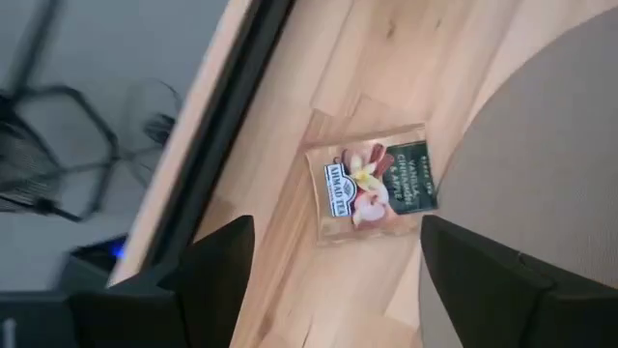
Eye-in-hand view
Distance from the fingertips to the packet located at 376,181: 3.6 inches.
